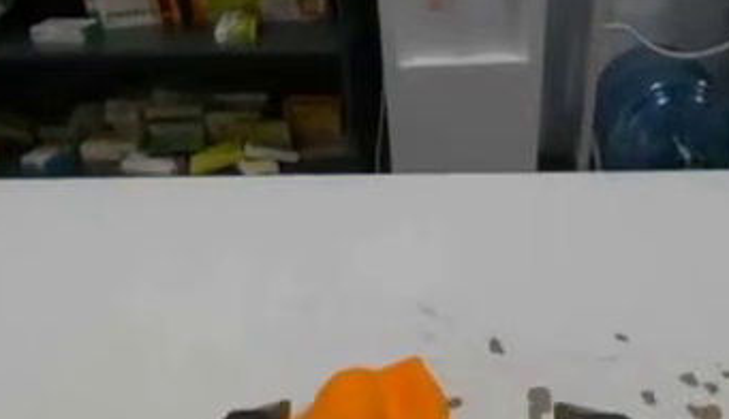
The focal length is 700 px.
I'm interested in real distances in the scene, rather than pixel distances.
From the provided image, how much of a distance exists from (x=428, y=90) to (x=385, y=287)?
3.581ft

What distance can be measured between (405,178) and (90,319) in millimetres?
165

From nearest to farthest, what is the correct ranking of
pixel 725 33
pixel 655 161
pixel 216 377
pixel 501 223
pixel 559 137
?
pixel 216 377
pixel 501 223
pixel 655 161
pixel 725 33
pixel 559 137

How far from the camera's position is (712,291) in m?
0.273

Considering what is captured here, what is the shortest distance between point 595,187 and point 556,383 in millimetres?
129

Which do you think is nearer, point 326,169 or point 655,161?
point 655,161

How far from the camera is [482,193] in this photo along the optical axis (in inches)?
13.64

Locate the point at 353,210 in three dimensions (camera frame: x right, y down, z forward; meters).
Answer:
(-0.005, 0.001, 0.345)

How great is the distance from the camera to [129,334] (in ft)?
0.941

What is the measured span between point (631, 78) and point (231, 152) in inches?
35.76

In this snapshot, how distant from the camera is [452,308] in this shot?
0.919ft

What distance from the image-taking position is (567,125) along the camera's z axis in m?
1.734

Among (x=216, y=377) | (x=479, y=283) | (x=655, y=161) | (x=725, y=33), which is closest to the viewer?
(x=216, y=377)

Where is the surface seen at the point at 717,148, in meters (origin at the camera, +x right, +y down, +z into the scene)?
(0.671, -0.115, 1.311)

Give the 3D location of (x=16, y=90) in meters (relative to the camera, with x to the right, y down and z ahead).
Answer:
(-0.899, -0.304, 1.855)

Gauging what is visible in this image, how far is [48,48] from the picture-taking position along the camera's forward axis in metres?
1.540

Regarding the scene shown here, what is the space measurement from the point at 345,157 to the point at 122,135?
0.558 metres

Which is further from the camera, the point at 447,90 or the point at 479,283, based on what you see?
the point at 447,90

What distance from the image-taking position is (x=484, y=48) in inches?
51.71

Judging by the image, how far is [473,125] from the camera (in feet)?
4.541

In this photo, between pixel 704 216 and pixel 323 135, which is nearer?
pixel 704 216

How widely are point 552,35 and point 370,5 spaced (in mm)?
426

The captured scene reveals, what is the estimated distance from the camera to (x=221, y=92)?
1779 mm
